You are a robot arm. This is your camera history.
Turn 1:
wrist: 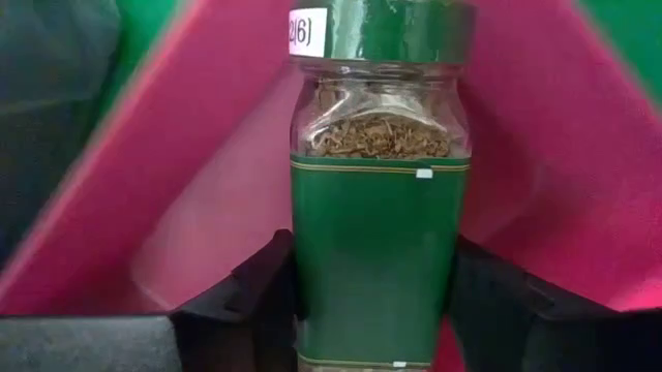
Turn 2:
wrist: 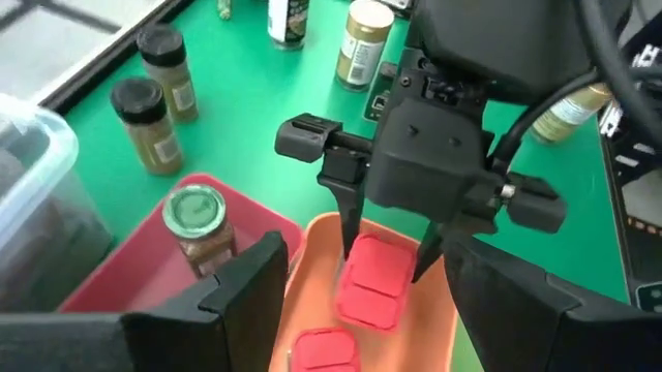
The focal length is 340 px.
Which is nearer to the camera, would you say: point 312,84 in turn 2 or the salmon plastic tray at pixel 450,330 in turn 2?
salmon plastic tray at pixel 450,330 in turn 2
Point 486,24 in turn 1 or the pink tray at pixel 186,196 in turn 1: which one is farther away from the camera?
pink tray at pixel 186,196 in turn 1
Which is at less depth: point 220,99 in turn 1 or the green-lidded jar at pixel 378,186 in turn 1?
green-lidded jar at pixel 378,186 in turn 1
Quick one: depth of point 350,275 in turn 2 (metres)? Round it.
0.24
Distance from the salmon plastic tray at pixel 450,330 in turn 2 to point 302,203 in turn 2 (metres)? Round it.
0.21
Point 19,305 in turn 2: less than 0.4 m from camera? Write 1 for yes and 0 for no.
1
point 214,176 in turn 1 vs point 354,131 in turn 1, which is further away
point 214,176 in turn 1
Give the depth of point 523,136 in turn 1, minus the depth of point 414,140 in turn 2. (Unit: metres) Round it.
-0.03
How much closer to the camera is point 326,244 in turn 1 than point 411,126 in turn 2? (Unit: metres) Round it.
0.07
